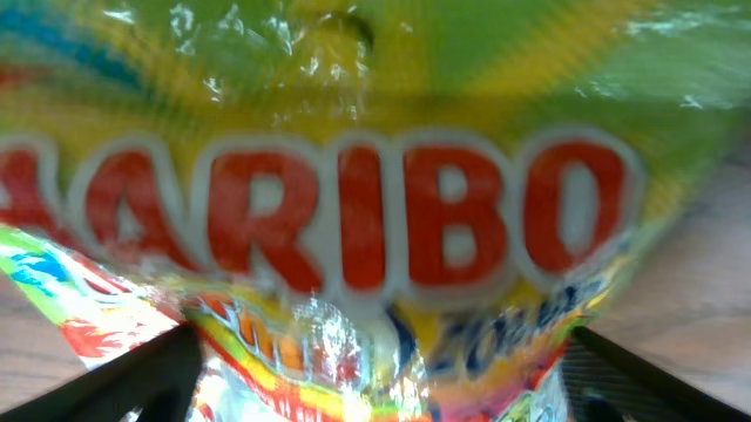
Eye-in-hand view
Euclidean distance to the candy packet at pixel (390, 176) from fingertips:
49 mm
